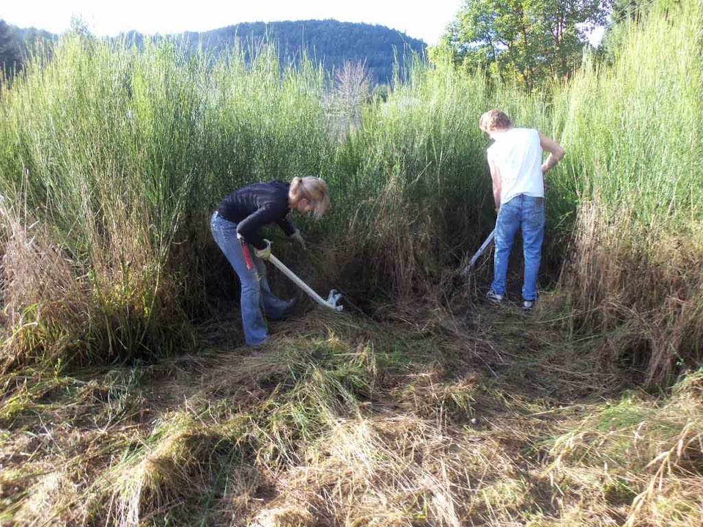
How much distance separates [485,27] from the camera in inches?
401

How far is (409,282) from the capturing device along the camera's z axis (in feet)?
12.3

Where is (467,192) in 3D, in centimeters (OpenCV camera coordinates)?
(114, -70, 451)

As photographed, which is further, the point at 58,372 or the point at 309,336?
the point at 309,336

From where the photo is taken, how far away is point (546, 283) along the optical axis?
4098mm

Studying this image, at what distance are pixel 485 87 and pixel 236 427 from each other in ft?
15.6

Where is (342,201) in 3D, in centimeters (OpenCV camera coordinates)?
(-8, -55, 403)

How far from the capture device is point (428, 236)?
150 inches

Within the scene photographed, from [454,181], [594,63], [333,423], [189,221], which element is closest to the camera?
[333,423]

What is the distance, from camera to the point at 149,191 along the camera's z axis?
2965 millimetres

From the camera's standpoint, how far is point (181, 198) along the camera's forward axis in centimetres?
312

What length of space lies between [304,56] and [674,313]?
364 cm

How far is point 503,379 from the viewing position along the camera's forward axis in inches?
110

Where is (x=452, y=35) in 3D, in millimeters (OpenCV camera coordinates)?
(2372, -5348, 10734)

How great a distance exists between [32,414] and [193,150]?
1958mm

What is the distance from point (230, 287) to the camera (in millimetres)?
3785

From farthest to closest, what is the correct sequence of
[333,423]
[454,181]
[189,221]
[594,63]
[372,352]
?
[594,63]
[454,181]
[189,221]
[372,352]
[333,423]

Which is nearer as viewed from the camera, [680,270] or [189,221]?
[680,270]

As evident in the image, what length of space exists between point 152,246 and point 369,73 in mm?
4746

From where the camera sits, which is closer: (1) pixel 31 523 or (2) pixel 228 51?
(1) pixel 31 523

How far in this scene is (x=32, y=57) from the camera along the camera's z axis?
3.61 meters

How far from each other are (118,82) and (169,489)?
8.58 ft

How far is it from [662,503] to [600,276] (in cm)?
173
